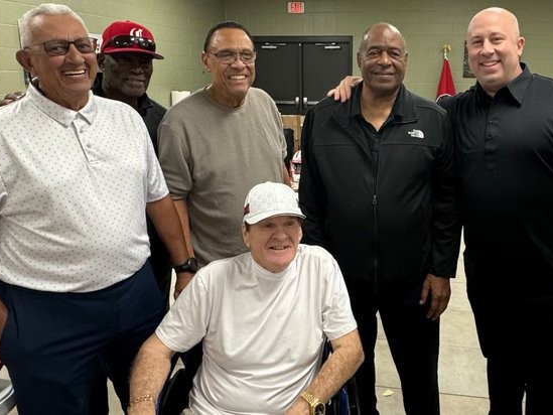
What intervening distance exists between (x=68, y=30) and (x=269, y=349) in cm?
111

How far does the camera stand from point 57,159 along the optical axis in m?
1.40

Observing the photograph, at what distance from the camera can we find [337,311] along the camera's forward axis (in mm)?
1617

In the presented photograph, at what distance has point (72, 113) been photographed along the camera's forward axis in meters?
1.45

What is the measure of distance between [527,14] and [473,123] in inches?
278

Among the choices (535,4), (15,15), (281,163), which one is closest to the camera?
(281,163)

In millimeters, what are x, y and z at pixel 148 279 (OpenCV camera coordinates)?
(-432, 243, 1686)

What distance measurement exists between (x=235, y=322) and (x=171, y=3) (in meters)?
5.56

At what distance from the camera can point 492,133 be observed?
1694 mm

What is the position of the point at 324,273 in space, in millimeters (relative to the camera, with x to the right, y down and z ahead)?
(157, 215, 1645)

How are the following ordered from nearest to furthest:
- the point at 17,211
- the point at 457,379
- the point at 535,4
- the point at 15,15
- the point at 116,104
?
the point at 17,211 < the point at 116,104 < the point at 457,379 < the point at 15,15 < the point at 535,4

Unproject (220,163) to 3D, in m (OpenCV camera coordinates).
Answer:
(-0.21, -0.16, 1.86)

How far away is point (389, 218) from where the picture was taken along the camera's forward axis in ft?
5.77

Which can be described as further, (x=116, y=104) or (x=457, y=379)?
(x=457, y=379)

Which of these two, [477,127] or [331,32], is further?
[331,32]

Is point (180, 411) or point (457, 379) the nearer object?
point (180, 411)

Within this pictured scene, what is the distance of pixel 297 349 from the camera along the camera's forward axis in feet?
5.19

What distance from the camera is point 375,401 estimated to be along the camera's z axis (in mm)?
2161

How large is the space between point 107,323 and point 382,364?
1.82 m

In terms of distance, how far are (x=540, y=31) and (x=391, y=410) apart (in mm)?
7197

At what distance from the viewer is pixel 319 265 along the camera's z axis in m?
1.65

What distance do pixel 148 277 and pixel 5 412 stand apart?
22.0 inches

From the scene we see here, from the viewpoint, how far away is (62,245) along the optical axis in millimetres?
1417
